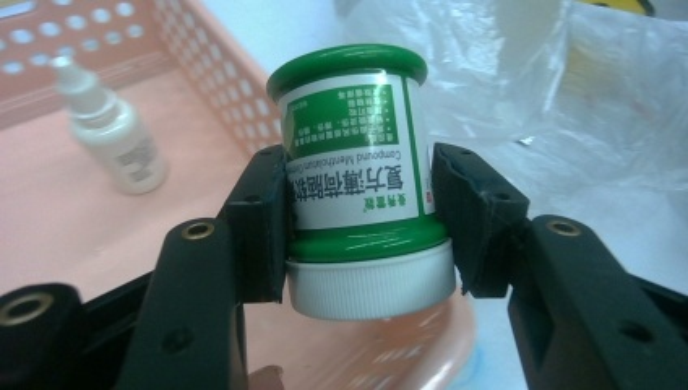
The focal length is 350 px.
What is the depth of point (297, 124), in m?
0.094
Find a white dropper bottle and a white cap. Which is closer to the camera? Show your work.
White dropper bottle: pixel (107, 129), depth ≈ 16.8 cm
White cap: pixel (385, 288), depth ≈ 8.1 cm
Depths: 8.1 < 16.8
Closer to the camera: white cap
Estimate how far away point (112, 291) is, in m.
0.070
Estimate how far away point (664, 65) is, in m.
0.326
